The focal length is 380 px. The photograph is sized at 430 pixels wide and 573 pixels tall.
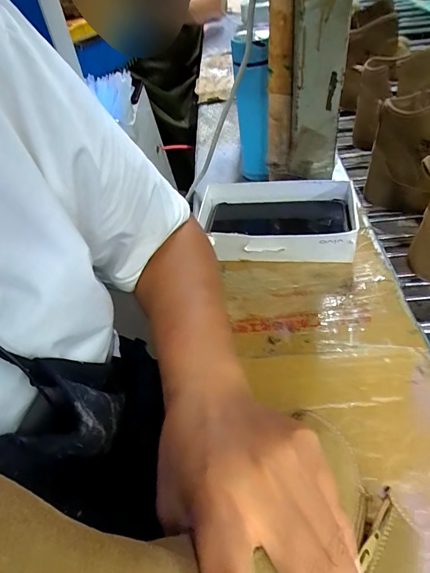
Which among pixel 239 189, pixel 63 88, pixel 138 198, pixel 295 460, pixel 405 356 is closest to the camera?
pixel 295 460

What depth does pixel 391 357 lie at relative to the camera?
352mm

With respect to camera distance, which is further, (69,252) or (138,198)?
(138,198)

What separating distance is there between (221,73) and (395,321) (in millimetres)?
759

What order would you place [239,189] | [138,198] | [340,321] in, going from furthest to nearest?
[239,189] → [340,321] → [138,198]

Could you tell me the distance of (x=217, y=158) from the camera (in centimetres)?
64.1

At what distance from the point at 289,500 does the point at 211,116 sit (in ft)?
2.391

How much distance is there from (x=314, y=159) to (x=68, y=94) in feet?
1.067

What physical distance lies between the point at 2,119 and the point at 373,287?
37.2 centimetres

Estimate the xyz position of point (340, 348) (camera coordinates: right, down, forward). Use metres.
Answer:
(0.123, 0.061, 0.368)

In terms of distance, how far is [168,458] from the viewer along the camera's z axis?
203 millimetres

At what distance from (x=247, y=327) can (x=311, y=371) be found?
0.082m

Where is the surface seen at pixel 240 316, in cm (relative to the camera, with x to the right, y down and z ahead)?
(2.8, 3.3, 41.1)

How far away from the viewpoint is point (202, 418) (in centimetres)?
20.9

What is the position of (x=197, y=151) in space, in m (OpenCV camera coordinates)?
(-0.031, -0.248, 0.692)

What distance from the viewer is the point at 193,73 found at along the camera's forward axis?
4.099 feet

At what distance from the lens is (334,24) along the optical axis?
375 mm

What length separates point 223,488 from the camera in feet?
0.538

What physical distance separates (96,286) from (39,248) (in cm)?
4.6

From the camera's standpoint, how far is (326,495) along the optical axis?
184 mm

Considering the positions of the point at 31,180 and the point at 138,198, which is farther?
the point at 138,198

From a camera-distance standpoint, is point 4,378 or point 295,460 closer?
point 295,460

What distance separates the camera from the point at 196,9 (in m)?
1.144
